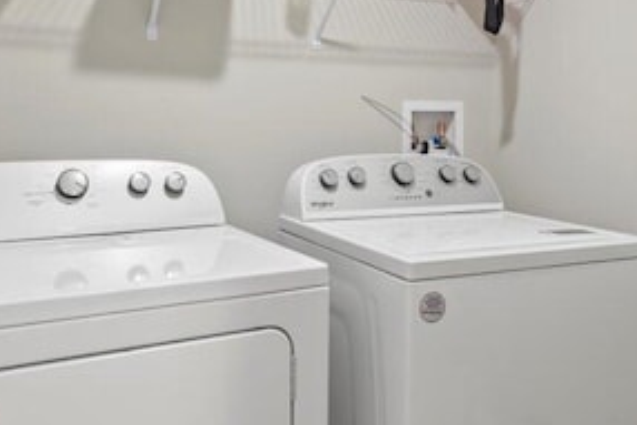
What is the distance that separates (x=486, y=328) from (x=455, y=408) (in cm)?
17

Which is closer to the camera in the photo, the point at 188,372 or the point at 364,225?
the point at 188,372

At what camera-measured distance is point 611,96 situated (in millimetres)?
1981

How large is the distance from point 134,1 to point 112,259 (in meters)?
0.86

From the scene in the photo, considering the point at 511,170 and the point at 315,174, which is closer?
the point at 315,174

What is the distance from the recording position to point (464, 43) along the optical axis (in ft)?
7.72

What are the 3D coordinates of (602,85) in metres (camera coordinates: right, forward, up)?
(0.88, 2.01, 0.40)

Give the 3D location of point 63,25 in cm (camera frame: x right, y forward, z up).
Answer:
(-71, 180, 52)

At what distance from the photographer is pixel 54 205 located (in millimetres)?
1622

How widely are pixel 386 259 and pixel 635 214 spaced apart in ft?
3.20

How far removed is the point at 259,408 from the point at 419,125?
1331 millimetres

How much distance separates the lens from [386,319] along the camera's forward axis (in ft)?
4.52

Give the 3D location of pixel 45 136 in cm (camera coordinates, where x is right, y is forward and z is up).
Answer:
(-75, 181, 21)

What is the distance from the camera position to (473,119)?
7.87 ft

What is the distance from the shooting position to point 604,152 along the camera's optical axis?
203 centimetres

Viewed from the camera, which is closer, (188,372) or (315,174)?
(188,372)

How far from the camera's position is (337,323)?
5.15 feet

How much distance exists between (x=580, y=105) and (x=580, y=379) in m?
0.97

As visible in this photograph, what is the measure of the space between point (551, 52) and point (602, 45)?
0.22 metres

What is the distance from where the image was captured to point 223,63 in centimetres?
200

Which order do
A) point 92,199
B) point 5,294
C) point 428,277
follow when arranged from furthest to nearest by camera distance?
point 92,199, point 428,277, point 5,294

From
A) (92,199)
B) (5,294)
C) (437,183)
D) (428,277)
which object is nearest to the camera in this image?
(5,294)

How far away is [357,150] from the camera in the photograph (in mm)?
2220
